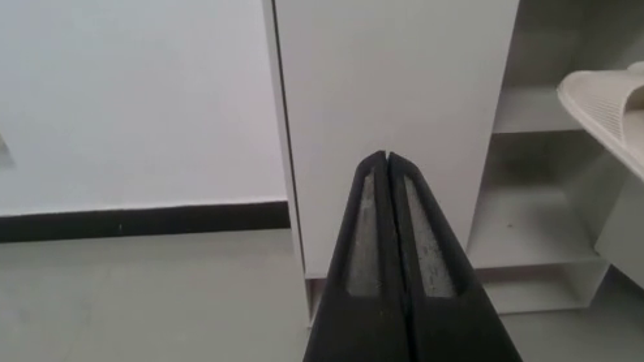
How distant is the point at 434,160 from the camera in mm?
555

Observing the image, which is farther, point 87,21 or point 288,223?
point 288,223

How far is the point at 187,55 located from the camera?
2.450 feet

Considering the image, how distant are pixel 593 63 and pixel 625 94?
1.212 ft

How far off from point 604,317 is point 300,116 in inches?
28.57

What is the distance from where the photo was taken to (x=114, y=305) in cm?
82.5

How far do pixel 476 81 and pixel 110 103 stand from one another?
0.642 meters

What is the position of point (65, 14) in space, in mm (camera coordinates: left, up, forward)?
(416, 271, 712)

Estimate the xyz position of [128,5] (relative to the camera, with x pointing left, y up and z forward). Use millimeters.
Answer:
(314, 286, 707)

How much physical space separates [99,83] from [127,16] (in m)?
0.135

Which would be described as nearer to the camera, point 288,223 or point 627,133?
point 627,133

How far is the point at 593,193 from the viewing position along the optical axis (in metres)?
0.719

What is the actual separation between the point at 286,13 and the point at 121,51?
0.431 metres

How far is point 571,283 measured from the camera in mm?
816

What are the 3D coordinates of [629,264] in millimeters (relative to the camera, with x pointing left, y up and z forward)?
(-506, -139, 656)

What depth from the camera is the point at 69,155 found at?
84.6cm

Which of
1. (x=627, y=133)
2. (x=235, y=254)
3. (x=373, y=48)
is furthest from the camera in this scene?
(x=235, y=254)

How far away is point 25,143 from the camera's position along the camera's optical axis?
0.831m

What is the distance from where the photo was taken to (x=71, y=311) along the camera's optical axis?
81.8 cm

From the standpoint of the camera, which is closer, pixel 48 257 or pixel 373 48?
pixel 373 48

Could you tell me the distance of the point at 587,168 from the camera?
2.385 ft

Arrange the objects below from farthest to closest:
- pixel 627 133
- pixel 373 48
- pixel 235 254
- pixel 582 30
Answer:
1. pixel 235 254
2. pixel 582 30
3. pixel 373 48
4. pixel 627 133

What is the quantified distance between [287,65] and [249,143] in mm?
383
